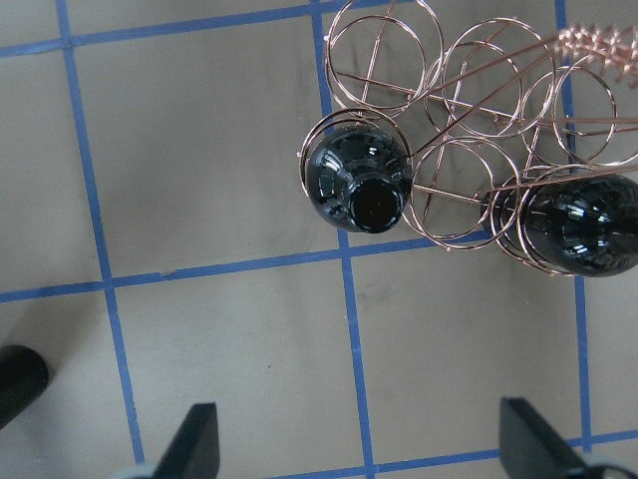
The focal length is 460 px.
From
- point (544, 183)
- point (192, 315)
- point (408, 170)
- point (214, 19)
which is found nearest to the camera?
point (408, 170)

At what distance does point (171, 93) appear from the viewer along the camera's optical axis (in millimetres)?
447

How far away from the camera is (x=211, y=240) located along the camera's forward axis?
0.466 metres

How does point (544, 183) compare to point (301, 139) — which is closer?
point (544, 183)

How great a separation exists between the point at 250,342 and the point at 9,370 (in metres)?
0.226

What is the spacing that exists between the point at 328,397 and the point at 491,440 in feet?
0.594

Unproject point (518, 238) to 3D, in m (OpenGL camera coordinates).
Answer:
(0.153, 0.001, -0.358)

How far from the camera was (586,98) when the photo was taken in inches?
17.65

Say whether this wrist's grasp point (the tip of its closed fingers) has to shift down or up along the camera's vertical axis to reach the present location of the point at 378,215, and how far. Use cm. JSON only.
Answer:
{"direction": "up", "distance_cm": 6.9}

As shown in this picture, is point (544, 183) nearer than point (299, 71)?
Yes

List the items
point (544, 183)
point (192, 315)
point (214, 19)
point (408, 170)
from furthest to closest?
point (192, 315) > point (214, 19) > point (544, 183) > point (408, 170)

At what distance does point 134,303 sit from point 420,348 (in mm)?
297

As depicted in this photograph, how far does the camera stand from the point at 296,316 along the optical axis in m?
0.476

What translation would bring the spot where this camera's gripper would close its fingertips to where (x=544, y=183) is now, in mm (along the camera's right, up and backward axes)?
(148, 98, -171)

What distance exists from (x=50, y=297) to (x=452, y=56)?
18.36 inches

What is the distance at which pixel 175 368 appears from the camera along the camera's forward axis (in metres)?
0.483

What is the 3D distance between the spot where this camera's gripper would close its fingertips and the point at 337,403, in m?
0.347

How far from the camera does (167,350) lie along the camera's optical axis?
48.0 cm

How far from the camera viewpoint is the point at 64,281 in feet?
1.543

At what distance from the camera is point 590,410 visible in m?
0.490

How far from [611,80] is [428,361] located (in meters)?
0.332

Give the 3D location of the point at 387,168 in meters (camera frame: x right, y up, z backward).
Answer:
(0.040, 0.044, -0.283)

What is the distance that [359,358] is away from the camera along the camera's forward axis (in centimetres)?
48.2

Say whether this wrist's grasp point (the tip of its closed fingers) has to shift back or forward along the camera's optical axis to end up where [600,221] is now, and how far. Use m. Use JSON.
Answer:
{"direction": "forward", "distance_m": 0.130}

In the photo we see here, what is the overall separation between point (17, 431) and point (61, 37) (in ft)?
1.339

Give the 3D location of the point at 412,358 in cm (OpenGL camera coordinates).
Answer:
(9.5, -12.4, -48.2)

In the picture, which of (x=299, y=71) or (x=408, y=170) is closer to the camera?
(x=408, y=170)
